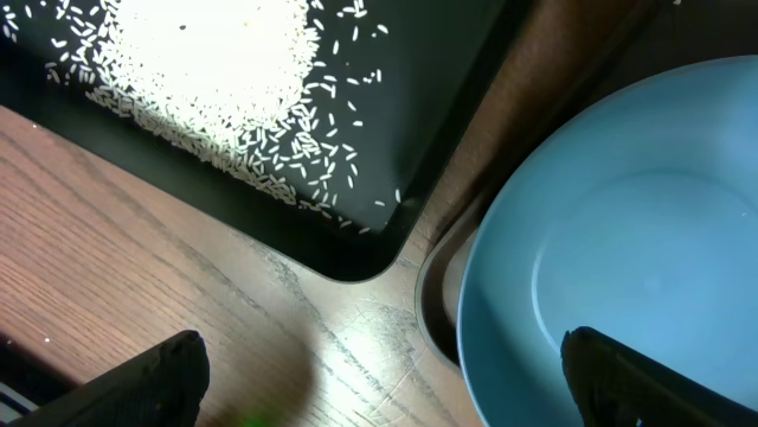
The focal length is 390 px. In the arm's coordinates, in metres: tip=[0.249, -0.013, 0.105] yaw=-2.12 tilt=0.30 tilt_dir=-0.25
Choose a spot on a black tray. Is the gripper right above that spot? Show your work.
Black tray: at (441, 52)
Going straight down, the gripper lands at: (395, 258)
Error right in the picture ≈ 0.019 m
Error up in the picture ≈ 0.096 m
Picture right, in the arm's axes = (cos(yaw), sin(yaw)) = (cos(-2.12), sin(-2.12)) = (-0.522, -0.853)
Picture up, in the arm's axes = (-sin(yaw), cos(yaw)) = (0.853, -0.522)
Move = error right × picture right + error up × picture up = 0.019 × (-0.522, -0.853) + 0.096 × (0.853, -0.522) = (0.072, -0.066) m
New position = tip + move = (0.249, -0.013) + (0.072, -0.066) = (0.321, -0.079) m
Length of the move = √(0.072² + (-0.066)²) = 0.098 m
Lined up (within 0.02 m)? 0.098 ≥ 0.02, so no
